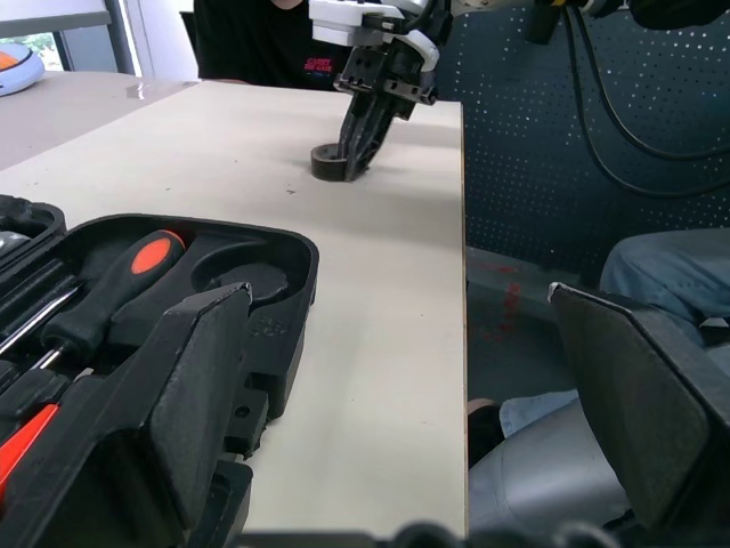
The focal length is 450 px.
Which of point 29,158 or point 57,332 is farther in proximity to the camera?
point 29,158

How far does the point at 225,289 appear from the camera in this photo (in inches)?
3.87

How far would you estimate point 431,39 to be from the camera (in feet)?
1.009

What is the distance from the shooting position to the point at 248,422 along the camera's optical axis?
14.9cm

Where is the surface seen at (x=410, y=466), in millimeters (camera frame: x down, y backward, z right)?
(68, -159, 16)

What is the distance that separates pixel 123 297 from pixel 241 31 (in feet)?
2.680

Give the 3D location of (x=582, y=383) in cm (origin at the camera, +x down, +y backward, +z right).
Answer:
(2.2, -9.1, 4.4)

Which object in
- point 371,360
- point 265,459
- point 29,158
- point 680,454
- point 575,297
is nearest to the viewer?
point 680,454

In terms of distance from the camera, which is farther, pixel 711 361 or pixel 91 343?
pixel 91 343

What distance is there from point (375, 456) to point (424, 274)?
0.126 meters

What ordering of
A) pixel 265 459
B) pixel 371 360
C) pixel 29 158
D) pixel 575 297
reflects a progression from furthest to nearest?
pixel 29 158
pixel 371 360
pixel 265 459
pixel 575 297

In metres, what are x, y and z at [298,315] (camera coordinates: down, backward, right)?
(0.017, -0.195, -0.029)

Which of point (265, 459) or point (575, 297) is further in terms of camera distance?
point (265, 459)

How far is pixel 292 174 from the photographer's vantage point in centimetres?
38.1

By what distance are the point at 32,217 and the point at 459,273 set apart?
0.247 meters

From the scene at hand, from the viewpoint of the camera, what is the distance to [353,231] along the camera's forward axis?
0.995 ft

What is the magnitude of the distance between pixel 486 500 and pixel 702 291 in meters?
0.808

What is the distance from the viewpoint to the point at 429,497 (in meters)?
0.149

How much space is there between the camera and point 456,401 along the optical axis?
0.186m

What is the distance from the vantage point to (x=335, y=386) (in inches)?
7.43

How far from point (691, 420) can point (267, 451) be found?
0.441ft

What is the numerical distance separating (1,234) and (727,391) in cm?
30.1

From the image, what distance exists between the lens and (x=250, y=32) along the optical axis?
2.792ft
